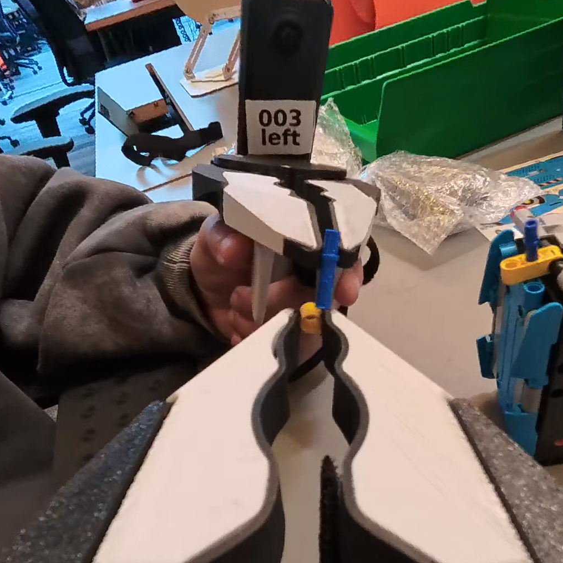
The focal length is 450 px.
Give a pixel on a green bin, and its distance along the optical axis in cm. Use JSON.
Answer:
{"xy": [447, 80], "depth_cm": 46.2}

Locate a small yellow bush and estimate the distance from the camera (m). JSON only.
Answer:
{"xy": [309, 323], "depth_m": 0.139}

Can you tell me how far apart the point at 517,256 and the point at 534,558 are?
0.469 feet

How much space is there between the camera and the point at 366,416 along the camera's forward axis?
8.6 cm

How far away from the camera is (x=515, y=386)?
0.194 m

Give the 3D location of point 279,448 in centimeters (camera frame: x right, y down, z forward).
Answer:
(0.0, 10.4, 26.1)

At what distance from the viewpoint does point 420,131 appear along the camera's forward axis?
485 mm

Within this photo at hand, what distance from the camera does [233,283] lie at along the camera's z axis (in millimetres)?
266

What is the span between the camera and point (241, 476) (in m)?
0.074

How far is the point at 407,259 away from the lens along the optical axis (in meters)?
0.389

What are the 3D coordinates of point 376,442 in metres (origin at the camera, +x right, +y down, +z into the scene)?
(0.018, 0.031, 0.079)

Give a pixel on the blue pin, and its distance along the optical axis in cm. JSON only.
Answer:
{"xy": [328, 270], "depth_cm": 13.7}

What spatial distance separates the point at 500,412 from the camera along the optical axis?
0.241 meters

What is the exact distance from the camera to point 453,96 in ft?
1.557
